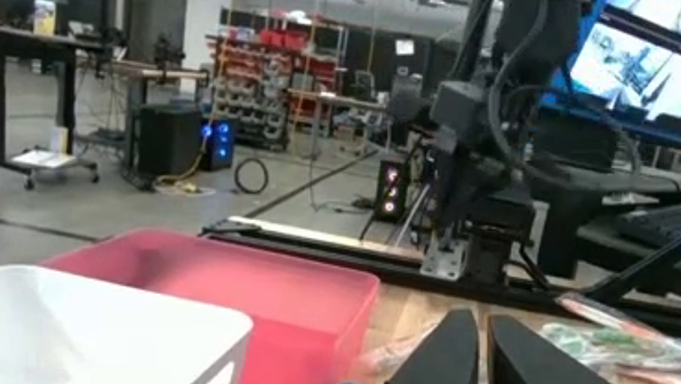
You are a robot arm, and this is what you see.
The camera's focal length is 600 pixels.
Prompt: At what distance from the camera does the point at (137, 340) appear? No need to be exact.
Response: 40 cm.

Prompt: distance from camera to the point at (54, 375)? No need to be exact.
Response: 39 cm.

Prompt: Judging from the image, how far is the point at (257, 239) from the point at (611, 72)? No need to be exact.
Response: 45 cm.

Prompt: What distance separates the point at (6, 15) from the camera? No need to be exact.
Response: 361 cm.

